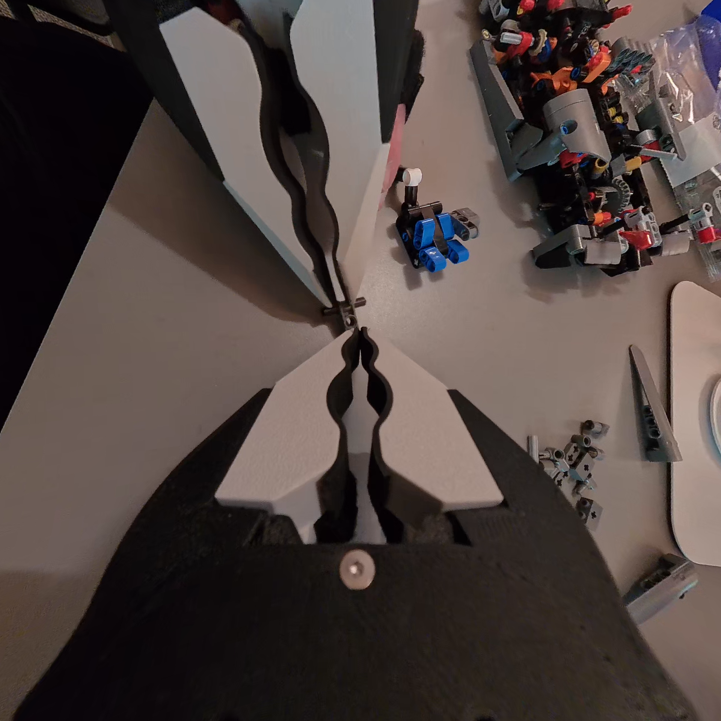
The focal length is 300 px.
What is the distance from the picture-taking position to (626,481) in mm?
214

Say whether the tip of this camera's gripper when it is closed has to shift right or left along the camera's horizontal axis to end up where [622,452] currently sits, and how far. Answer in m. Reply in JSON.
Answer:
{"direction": "right", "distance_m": 0.187}

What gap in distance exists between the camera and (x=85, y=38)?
0.714 feet

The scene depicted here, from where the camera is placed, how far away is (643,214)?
0.173 m

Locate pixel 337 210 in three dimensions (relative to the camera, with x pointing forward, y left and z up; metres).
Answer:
(0.114, 0.009, 0.056)

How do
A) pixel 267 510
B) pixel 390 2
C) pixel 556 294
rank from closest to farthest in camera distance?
pixel 267 510
pixel 390 2
pixel 556 294

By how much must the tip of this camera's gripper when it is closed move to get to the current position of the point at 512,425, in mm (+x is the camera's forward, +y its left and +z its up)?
(36, -94, -55)

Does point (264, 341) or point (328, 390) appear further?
point (264, 341)

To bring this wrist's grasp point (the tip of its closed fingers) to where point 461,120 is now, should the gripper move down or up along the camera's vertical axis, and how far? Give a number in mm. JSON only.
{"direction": "up", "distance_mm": 150}

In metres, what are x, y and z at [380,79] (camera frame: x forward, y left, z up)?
(0.092, -0.006, 0.085)

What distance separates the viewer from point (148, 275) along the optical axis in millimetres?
134

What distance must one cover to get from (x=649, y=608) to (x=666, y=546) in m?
0.051

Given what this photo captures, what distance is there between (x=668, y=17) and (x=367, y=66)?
49.3 cm

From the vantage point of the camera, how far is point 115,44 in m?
0.382

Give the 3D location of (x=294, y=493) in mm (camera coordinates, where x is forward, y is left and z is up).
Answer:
(65, 14, -29)

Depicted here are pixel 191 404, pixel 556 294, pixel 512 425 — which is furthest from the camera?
pixel 556 294

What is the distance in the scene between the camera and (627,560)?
8.04 inches

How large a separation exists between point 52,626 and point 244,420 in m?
0.115

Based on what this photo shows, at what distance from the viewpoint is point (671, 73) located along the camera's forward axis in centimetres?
26.3

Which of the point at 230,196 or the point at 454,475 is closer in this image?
the point at 454,475

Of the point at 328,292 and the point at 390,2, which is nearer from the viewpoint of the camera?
the point at 390,2

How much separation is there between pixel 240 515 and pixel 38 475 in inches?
4.33

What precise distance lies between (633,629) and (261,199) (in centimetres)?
14.5

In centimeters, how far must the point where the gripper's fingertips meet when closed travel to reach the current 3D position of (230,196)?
9.4

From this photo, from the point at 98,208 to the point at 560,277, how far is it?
336mm

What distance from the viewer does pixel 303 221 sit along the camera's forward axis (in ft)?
0.409

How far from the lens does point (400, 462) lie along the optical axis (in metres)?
0.072
